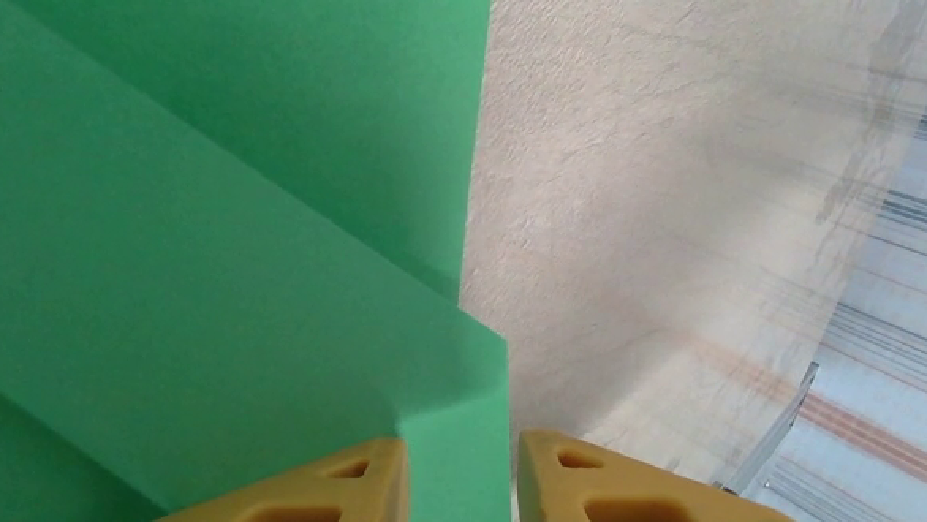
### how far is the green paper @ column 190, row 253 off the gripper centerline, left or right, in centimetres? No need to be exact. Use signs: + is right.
-3

